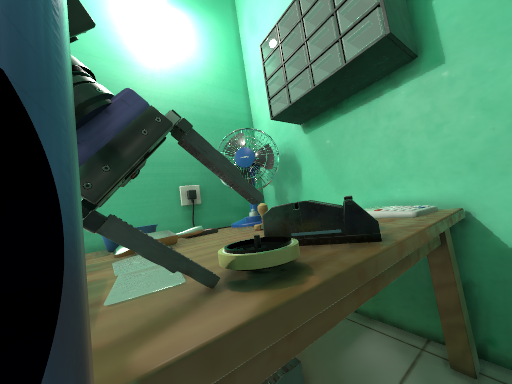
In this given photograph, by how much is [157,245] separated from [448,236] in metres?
0.571

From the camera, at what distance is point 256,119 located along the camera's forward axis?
1.070 m

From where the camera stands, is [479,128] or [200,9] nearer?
[479,128]

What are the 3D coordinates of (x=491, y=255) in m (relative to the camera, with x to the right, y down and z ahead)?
(0.499, 0.135, 0.417)

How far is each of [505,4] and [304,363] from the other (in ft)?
2.889

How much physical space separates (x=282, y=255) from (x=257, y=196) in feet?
0.214

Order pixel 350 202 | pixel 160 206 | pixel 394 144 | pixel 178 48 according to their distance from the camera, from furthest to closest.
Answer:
1. pixel 178 48
2. pixel 160 206
3. pixel 394 144
4. pixel 350 202

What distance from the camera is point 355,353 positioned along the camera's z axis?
1.660 ft

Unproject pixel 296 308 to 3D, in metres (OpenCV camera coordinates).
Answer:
(0.028, 0.082, 0.138)

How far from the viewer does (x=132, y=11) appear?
0.828 m

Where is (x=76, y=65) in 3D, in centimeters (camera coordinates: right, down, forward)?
(-12.0, -8.4, 13.1)

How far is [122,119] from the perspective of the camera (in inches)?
5.49

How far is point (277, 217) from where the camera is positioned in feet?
1.007

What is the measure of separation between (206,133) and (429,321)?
101.3 centimetres

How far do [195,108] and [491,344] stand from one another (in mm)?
1181

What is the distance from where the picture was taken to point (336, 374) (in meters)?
0.454

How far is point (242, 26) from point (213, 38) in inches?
8.34

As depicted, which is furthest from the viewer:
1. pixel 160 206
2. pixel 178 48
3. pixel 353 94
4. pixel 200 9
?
pixel 200 9

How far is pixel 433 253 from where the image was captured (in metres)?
0.437

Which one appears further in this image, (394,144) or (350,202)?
(394,144)

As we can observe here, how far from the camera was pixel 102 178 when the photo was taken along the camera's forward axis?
129 mm

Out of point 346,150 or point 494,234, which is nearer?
point 494,234

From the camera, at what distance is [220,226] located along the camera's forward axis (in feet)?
2.963
